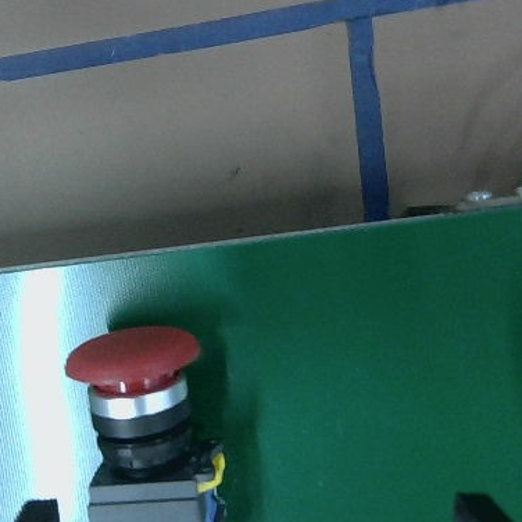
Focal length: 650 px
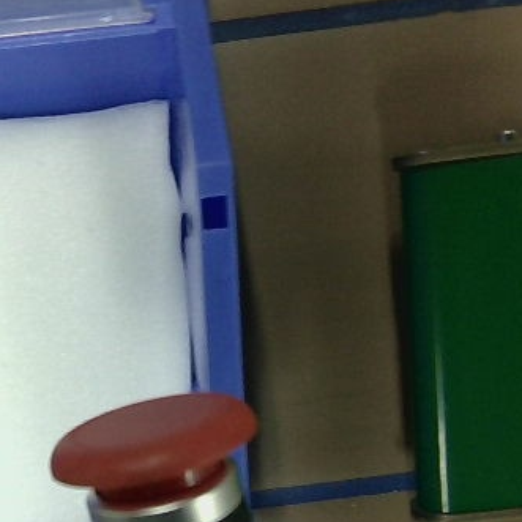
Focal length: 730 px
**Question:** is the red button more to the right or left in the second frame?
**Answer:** Left

